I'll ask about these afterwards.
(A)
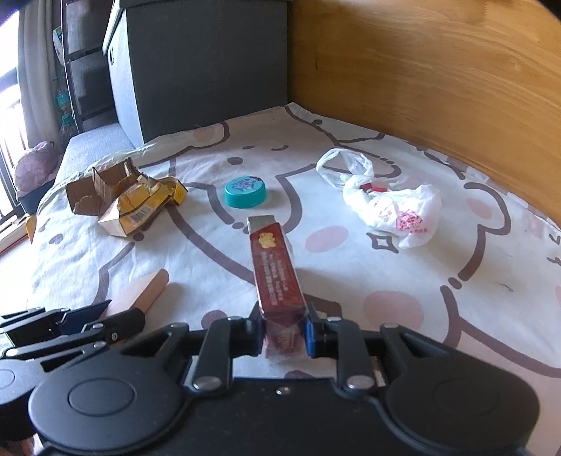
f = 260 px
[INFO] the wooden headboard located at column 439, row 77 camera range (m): 0.302
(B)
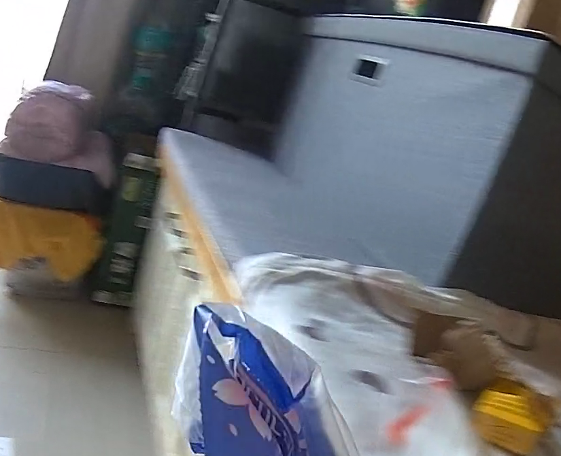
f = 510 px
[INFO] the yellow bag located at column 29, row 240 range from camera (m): 1.163
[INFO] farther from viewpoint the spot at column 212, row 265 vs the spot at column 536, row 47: spot at column 212, row 265
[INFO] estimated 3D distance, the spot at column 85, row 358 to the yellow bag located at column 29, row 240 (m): 0.330
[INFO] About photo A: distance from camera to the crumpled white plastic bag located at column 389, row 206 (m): 0.195
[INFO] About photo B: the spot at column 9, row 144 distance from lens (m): 1.136
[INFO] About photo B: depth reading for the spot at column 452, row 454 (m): 0.275
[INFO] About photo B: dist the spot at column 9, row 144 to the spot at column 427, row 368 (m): 1.142
